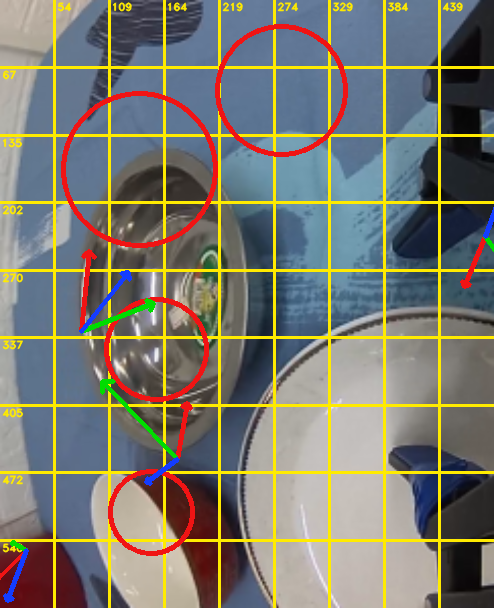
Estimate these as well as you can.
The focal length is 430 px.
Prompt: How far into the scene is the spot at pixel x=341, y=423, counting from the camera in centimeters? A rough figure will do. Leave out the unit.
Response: 16

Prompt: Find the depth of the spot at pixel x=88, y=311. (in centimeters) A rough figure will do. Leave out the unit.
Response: 25

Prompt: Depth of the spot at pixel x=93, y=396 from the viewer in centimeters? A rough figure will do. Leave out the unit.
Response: 36

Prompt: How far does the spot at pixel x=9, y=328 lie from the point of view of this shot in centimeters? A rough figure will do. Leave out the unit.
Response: 53

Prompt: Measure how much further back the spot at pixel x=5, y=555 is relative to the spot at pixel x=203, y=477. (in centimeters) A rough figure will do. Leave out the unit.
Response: 17

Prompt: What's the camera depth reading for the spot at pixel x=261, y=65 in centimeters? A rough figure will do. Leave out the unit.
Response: 22

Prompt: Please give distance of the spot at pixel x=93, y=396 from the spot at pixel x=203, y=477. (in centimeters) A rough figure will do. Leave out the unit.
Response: 15

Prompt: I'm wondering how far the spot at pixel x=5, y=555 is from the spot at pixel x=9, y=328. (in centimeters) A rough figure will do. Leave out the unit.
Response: 30

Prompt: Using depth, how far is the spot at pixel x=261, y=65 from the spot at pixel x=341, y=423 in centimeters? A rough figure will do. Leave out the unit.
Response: 19

